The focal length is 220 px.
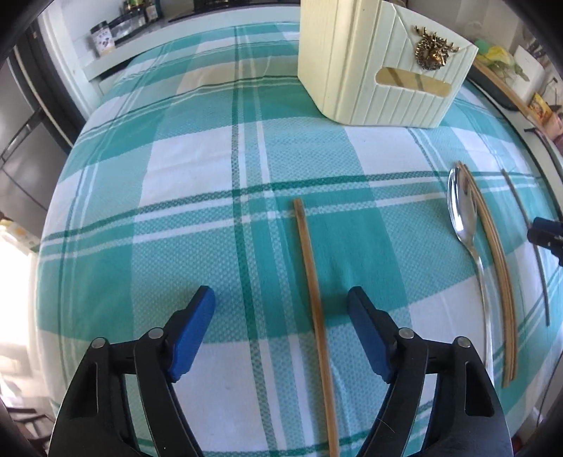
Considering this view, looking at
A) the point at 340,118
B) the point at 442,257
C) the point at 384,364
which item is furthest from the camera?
the point at 340,118

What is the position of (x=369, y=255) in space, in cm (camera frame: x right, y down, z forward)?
(5.7, 1.4, 12.7)

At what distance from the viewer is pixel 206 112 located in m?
0.185

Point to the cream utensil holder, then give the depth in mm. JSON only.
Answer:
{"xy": [380, 67], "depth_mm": 116}

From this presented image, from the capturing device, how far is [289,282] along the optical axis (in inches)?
4.77

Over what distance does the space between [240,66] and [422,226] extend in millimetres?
292

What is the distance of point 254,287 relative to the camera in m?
0.120

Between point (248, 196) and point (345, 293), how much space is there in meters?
0.088

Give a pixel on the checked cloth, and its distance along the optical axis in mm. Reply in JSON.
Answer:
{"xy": [197, 218], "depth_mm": 138}

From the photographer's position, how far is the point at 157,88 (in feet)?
0.731

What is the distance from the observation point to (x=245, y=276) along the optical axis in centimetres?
12.3

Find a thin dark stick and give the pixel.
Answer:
(539, 266)

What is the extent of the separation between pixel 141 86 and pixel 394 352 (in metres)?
0.419

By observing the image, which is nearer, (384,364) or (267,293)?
(384,364)

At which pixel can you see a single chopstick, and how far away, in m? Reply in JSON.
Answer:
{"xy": [313, 299], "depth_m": 0.116}

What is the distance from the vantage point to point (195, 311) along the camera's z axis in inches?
3.49

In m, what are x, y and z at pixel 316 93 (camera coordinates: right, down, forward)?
(0.035, -0.134, 0.176)

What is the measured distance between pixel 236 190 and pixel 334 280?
0.288 feet

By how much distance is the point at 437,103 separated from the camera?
0.485 ft

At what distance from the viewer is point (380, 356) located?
0.217 feet

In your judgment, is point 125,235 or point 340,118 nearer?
point 125,235
